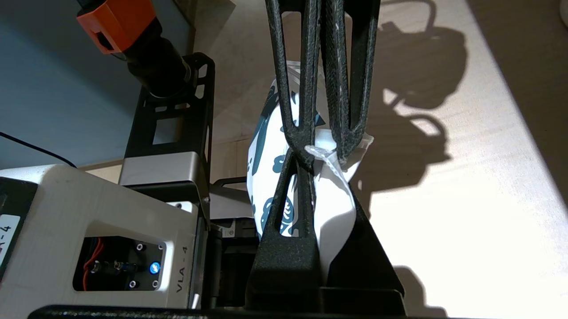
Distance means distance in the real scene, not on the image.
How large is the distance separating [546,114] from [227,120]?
1.170 meters

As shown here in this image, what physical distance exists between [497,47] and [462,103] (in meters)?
0.067

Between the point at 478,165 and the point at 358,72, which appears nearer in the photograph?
the point at 358,72

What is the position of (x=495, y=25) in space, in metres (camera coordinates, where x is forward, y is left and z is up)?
(0.271, -0.198, 0.124)

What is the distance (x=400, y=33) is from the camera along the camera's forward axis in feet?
0.974

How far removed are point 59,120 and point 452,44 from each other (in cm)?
119.9

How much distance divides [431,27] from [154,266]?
1.550ft

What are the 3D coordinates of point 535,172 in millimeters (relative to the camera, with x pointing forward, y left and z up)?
(212, -185, -12)

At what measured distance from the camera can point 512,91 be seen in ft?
0.791

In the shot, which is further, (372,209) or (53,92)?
(53,92)

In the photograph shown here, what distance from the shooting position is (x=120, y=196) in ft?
0.984

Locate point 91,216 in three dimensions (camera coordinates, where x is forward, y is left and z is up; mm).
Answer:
(262, 179, -55)

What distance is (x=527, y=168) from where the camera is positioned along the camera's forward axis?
0.703ft

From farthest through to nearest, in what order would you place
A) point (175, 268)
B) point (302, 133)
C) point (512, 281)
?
point (175, 268) > point (512, 281) > point (302, 133)

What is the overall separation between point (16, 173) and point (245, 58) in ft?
4.302

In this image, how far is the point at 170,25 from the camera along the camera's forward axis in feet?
4.849

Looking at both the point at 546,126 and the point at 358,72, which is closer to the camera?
the point at 358,72

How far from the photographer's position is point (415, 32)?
293 millimetres

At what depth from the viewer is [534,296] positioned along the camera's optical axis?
0.183 m

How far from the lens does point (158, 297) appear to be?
34.0 centimetres

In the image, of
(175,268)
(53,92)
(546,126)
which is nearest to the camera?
(546,126)

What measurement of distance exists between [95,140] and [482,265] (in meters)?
1.336

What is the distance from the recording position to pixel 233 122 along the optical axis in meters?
1.273
